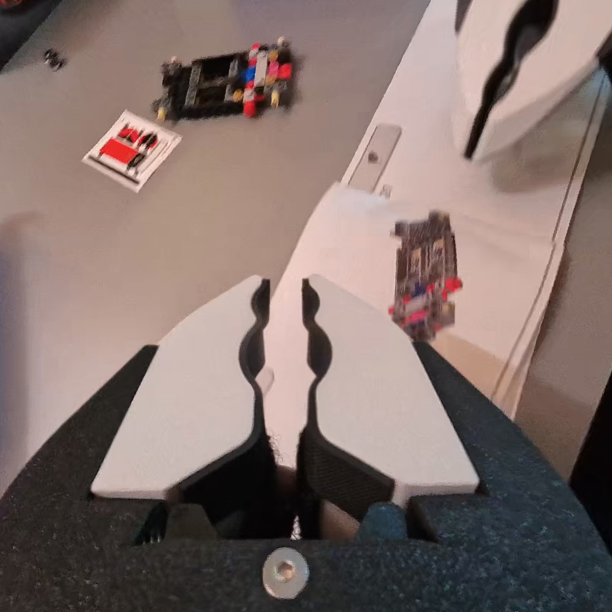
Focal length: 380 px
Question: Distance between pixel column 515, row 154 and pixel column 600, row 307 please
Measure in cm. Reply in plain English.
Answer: That's roughly 10 cm.

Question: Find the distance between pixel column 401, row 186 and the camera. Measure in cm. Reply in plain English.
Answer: Close to 24 cm.

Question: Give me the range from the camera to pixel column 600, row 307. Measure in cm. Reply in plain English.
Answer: The camera is 19 cm from pixel column 600, row 307.

